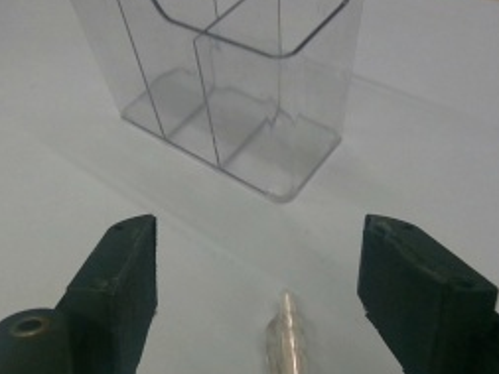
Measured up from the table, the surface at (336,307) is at 0.000 m.
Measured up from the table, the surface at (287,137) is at 0.047 m.
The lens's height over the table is 0.177 m.
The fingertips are 0.080 m off the table.
